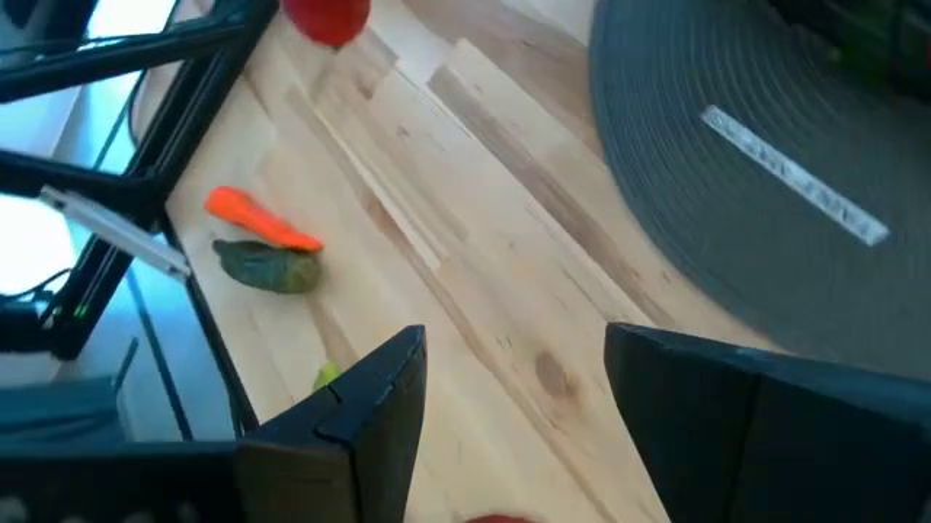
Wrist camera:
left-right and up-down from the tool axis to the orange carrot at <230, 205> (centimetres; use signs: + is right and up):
[-23.7, -4.6]
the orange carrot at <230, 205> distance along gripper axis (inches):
12.9
